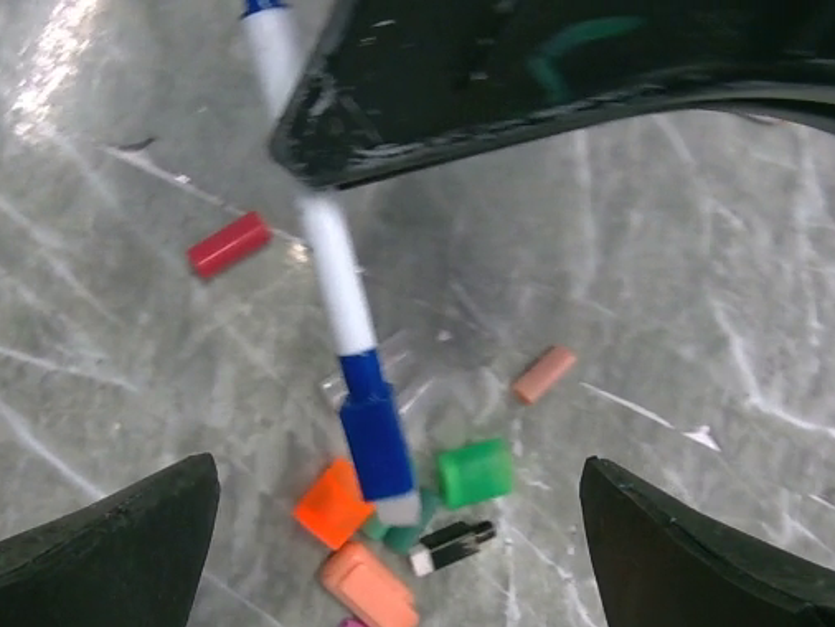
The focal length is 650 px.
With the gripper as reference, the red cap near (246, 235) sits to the left.
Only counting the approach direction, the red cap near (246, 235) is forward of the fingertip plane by 115 millimeters.
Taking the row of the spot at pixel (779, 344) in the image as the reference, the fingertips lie below it.
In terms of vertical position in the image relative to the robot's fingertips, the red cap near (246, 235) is further up.
